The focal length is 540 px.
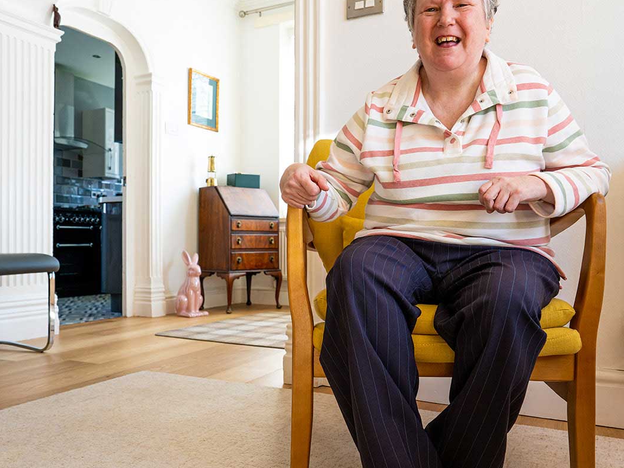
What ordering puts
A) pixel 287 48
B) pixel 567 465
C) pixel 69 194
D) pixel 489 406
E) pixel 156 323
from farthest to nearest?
1. pixel 69 194
2. pixel 287 48
3. pixel 156 323
4. pixel 567 465
5. pixel 489 406

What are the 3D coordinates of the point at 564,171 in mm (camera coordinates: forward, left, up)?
(1056, -495, 123)

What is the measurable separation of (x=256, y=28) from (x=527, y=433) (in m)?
4.35

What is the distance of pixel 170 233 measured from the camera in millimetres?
4161

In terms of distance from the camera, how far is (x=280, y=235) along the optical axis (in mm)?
4621

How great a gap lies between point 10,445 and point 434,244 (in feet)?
3.84

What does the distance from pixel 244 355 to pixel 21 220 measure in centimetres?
153

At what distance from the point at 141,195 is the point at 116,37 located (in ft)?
3.79

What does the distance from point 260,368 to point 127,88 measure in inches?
106

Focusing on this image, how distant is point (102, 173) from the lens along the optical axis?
657 cm

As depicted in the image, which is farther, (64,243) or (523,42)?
(64,243)

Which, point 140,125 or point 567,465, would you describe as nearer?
point 567,465

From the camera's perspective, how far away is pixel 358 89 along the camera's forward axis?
2007mm

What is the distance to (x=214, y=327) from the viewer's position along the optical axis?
3.43 m

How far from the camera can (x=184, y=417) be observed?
160 centimetres

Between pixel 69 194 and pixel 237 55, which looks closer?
pixel 237 55

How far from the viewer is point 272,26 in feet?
15.9

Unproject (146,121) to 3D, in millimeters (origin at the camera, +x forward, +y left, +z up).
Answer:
(4024, 1228, 836)

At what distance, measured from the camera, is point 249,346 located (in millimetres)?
2816

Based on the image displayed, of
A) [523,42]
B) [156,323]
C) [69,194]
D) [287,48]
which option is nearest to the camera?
[523,42]

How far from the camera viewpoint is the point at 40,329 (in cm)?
307

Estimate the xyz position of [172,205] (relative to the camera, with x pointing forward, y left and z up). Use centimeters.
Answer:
(419, 107, 22)

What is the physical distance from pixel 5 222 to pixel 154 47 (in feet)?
5.90
